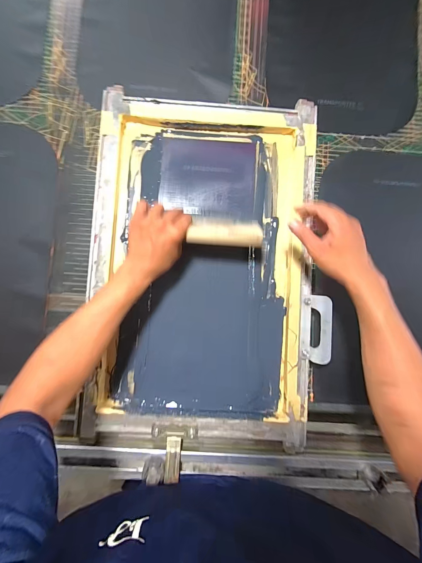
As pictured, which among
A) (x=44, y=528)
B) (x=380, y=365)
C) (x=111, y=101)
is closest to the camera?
(x=44, y=528)

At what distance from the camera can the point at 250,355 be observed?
0.545m

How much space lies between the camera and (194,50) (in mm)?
569

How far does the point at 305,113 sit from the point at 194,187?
0.265 meters

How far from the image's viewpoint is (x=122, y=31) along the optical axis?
544 mm

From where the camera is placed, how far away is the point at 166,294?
0.538 metres

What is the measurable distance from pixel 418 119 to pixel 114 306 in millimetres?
714

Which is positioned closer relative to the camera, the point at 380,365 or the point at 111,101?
the point at 380,365

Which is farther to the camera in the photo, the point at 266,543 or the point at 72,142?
the point at 72,142

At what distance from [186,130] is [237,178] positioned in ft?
0.476

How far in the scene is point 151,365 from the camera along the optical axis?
0.537 metres

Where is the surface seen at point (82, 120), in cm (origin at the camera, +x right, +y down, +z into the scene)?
(-26.5, -33.1, 51.8)

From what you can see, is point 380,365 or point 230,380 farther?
point 230,380

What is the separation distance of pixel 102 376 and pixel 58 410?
196 millimetres

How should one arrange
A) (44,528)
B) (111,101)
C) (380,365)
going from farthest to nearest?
(111,101)
(380,365)
(44,528)

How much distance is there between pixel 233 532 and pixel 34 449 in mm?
194

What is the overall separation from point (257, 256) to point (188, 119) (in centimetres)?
31.1

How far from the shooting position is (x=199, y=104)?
19.95 inches

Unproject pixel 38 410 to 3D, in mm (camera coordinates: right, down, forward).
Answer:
(-195, 143, 306)

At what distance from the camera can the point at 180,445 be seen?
50.4cm

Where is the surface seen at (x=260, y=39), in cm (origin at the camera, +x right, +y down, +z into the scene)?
(10.3, -51.4, 53.4)

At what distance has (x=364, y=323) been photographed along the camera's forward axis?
1.271 ft

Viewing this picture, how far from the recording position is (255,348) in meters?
0.545
